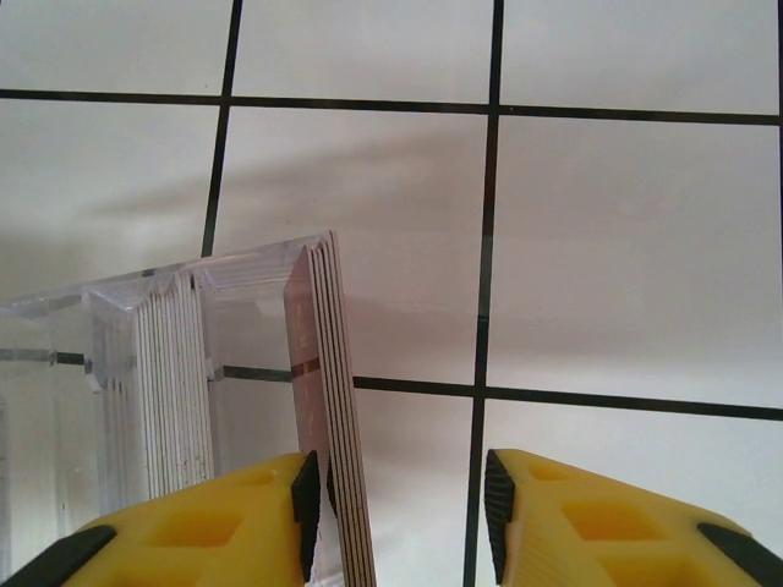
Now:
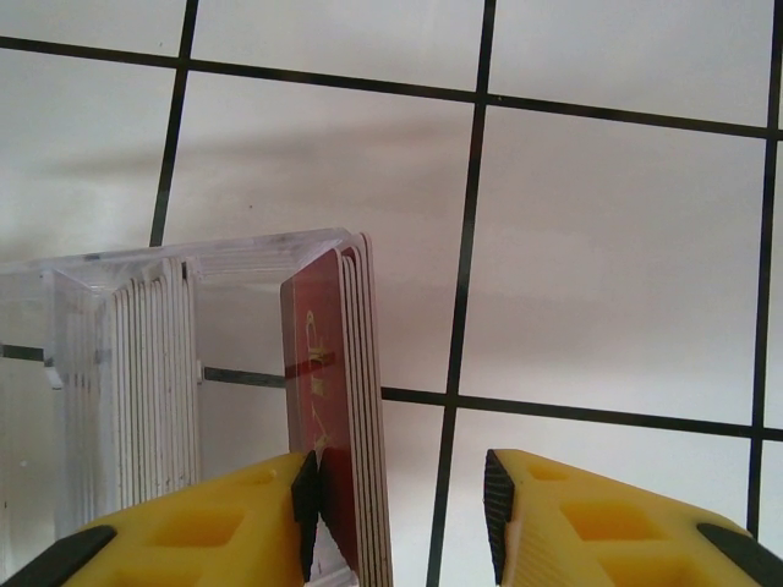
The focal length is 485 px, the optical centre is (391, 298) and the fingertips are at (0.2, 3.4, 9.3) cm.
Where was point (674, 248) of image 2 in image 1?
[694, 244]
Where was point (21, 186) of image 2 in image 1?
[81, 220]
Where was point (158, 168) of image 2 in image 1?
[205, 198]
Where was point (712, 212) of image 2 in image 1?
[729, 206]
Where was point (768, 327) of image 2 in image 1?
out of view
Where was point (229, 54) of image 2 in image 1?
[265, 89]
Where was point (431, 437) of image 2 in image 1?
[461, 428]
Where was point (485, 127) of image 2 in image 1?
[498, 137]
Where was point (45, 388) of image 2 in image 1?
[88, 392]
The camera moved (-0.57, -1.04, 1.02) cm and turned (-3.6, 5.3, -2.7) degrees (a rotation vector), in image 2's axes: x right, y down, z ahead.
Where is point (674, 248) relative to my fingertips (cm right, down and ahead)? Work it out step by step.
Same point in image 1: (694, 244)
Lens distortion: small
Corrected for the turn = (694, 244) rotated by (3.6, -5.3, 2.7) degrees = (640, 229)
Disparity in x = 640 - 674 = -34 px
Pixels from centre = 640 - 391 = 249 px
Depth = (focal length · move right - pixels from centre · move ahead) / disparity = (485 · (-0.57) - 249 · 1.02) / (-34) = (-276.45 - 253.98) / (-34) = -530.43 / (-34) = 15.6 cm
Right of the camera = (x - centre x) · depth / focal length = (674 - 391) · 15.6 / 485 = 9.1 cm
Down from the camera = (y - centre y) · depth / focal length = (248 - 298) · 15.6 / 485 = -1.6 cm
From the fingertips = (right, down, depth) - fingertips = (9.1, -1.6, 15.6) - (0.2, 3.4, 9.3) = (8.9, -5.0, 6.3) cm
Is that point where the fingertips would close? no
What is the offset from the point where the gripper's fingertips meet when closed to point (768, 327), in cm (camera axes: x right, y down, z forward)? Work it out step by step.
Same point in image 1: out of view, so can't triangulate
Estimated depth ≈ 15.8 cm
Right of the camera ≈ 12.5 cm
Down from the camera ≈ 0.9 cm
From the fingertips = (right, down, depth) - fingertips = (12.5, 0.9, 15.8) - (0.2, 3.4, 9.3) = (12.3, -2.5, 6.5) cm
Is that point where the fingertips would close? no
